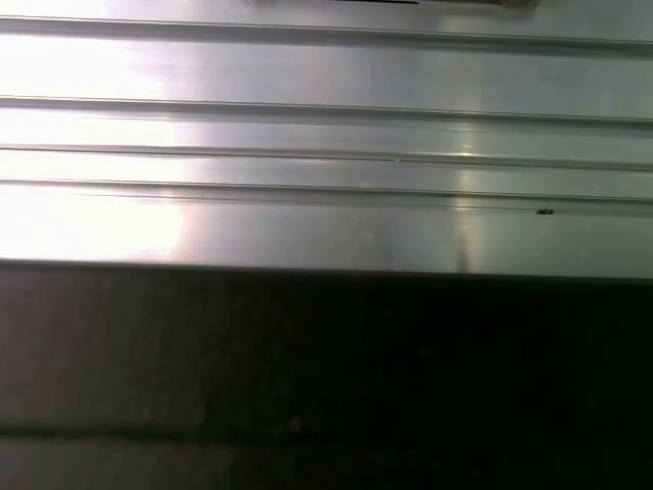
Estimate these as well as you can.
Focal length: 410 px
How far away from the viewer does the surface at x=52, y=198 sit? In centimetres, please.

19.9 centimetres

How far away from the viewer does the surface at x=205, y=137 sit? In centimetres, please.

19.8 centimetres

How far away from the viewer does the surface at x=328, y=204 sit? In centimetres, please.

20.3 centimetres

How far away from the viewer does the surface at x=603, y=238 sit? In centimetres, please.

20.4 centimetres

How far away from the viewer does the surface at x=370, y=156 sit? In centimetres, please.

20.1 centimetres

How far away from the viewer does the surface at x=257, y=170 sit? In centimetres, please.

20.0 centimetres

